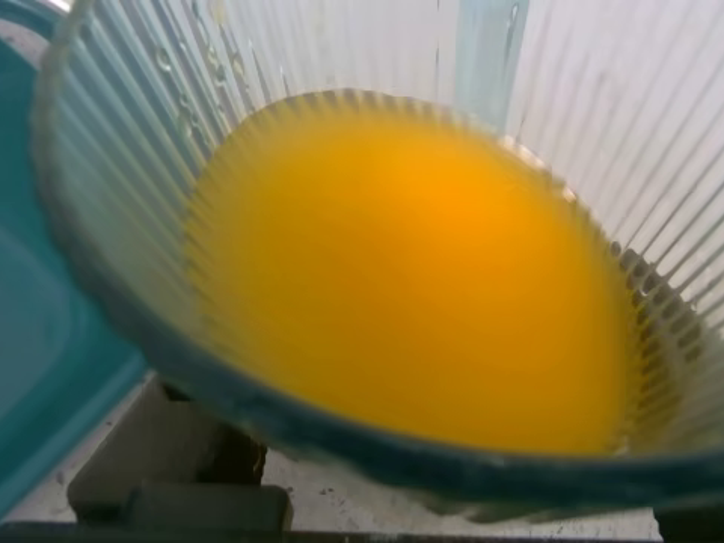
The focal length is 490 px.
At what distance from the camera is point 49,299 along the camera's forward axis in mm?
202

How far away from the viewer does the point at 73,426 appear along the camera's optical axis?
0.123 metres

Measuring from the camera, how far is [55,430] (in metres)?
0.122

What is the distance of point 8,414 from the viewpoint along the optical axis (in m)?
0.176

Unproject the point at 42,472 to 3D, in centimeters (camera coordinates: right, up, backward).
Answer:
(-7.2, -4.6, -11.6)

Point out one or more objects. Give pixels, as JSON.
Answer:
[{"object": "juice", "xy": [408, 272]}]

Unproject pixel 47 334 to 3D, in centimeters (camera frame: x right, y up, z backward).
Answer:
(-12.0, -2.4, -19.7)

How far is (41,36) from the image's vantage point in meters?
0.172

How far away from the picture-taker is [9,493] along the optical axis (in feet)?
0.366

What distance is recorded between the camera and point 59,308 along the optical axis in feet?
0.661

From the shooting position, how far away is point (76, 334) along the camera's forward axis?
0.197 m
